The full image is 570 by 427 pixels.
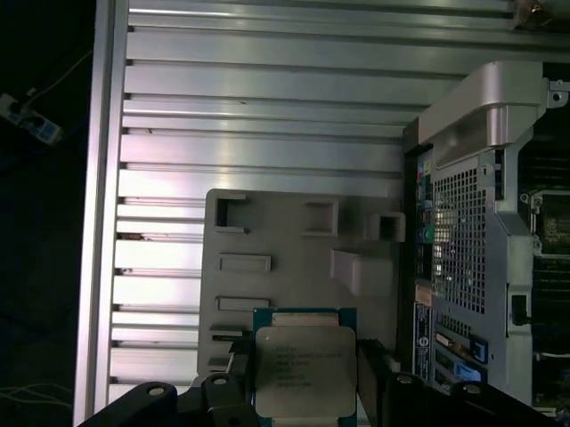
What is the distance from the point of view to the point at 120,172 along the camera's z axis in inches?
15.52

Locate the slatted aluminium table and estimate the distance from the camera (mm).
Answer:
(267, 107), 403 mm

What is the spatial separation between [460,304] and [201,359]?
10.43 inches

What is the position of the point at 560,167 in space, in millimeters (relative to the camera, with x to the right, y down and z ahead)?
(306, -56, 387)

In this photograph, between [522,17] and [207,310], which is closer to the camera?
[207,310]

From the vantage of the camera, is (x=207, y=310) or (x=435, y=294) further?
(x=207, y=310)

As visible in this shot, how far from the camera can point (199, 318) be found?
0.383 m

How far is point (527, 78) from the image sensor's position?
0.236 m

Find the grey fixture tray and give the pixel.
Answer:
(285, 240)

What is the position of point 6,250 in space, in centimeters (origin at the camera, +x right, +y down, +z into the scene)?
(-94.4, 11.1, 118.1)

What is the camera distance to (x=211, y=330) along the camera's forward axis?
37.0 centimetres

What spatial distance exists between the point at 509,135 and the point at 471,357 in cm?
16.4

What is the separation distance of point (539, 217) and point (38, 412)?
1512 millimetres

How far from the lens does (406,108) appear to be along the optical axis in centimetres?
40.7

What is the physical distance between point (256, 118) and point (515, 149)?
257 millimetres

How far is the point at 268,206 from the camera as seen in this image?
391mm

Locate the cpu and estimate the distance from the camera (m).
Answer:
(303, 360), 0.144 m

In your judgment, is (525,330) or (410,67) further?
(410,67)

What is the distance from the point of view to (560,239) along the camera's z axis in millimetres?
383

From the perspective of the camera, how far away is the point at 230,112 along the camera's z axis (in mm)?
401
